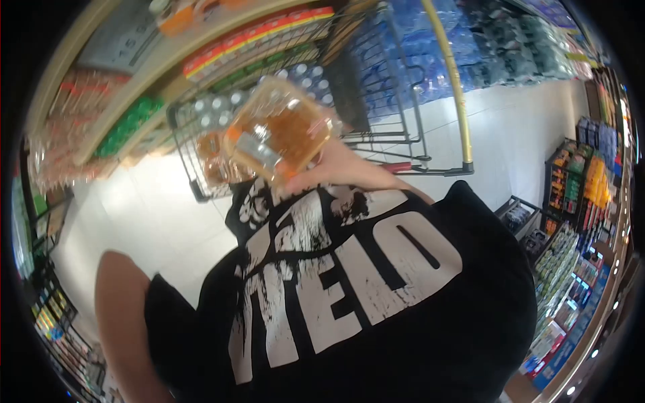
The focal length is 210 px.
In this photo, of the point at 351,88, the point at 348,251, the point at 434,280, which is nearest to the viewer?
the point at 434,280

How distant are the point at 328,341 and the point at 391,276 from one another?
87mm

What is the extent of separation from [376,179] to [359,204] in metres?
0.041

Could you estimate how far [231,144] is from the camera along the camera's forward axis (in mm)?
187

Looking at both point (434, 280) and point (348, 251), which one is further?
point (348, 251)

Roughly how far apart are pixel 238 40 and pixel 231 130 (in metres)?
0.471

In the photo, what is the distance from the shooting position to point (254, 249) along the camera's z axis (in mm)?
251

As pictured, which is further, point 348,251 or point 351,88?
point 351,88

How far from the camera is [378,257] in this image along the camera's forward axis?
21.2cm

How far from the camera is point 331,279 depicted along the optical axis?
0.218m

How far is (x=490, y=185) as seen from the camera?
1.805 m

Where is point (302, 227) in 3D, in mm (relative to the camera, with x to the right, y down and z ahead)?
(-35, 21, 257)

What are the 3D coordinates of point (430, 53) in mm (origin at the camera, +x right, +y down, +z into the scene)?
(380, -596, 550)

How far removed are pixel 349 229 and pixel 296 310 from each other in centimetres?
11.6

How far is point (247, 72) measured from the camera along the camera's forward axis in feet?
2.075

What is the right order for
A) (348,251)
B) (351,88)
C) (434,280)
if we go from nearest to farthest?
(434,280)
(348,251)
(351,88)

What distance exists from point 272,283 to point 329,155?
16.0cm

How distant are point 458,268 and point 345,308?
0.378ft

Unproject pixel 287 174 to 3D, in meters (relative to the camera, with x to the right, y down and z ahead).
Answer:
(-0.046, -0.038, 0.220)

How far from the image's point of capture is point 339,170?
0.247 m

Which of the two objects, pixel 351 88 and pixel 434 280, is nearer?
pixel 434 280

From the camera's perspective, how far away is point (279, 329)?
17.5 cm

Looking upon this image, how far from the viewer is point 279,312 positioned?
0.182 metres
